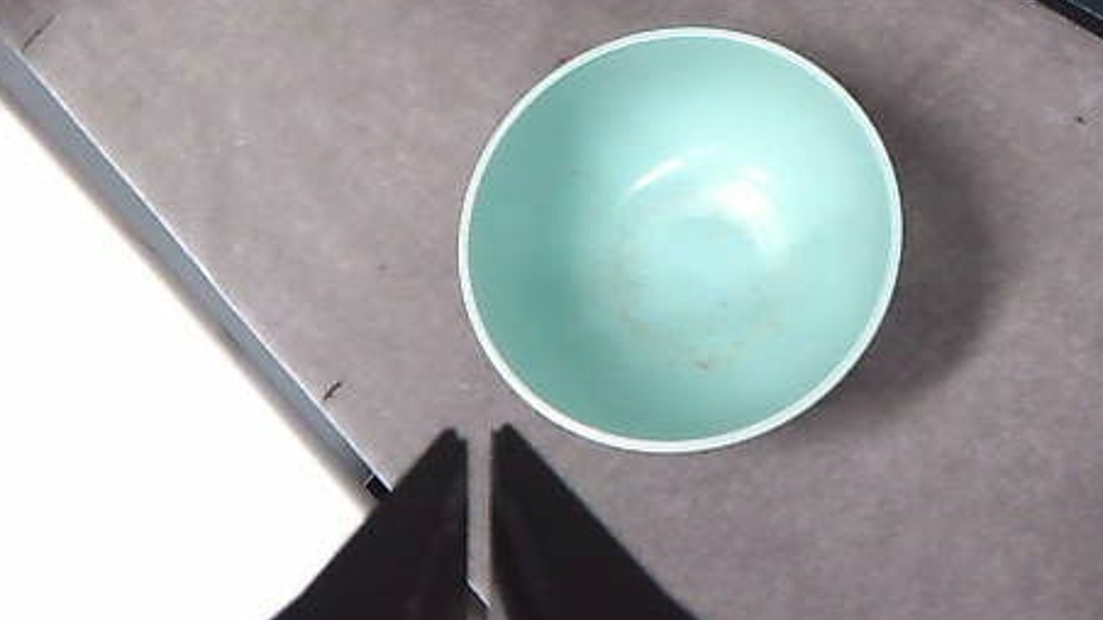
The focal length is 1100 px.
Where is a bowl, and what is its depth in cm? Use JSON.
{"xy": [682, 235], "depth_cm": 34.7}
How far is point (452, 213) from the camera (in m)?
0.386
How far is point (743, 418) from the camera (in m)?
0.284
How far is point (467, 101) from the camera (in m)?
0.398
